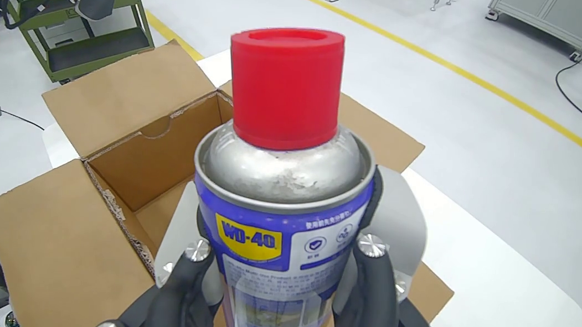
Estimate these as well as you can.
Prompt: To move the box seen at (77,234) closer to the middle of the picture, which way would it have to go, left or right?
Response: right

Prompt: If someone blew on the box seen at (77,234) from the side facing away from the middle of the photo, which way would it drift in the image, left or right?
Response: right

